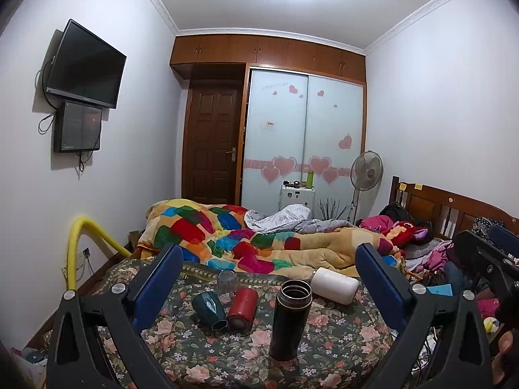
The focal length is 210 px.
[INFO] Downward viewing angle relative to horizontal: 13°
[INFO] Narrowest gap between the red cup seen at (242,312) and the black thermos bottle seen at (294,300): 8.4 centimeters
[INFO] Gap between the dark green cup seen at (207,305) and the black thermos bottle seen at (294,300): 12.4 centimeters
